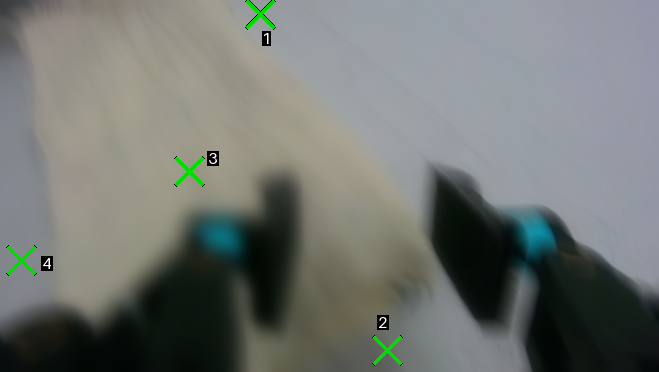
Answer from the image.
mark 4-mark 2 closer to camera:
Mark 2
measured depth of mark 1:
25 cm
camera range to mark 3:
17 cm
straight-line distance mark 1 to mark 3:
14 cm
